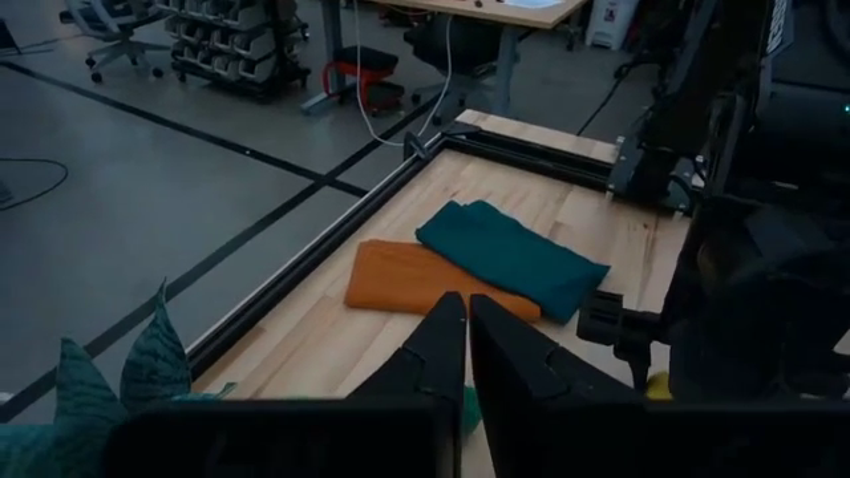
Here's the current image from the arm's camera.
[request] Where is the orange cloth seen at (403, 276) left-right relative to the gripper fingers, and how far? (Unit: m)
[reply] Roughly 0.043 metres to the left.
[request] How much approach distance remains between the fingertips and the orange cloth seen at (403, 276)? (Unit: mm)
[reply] 409 millimetres or so.
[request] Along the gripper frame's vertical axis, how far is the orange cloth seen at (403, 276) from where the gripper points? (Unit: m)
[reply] The gripper should go 0.175 metres down.
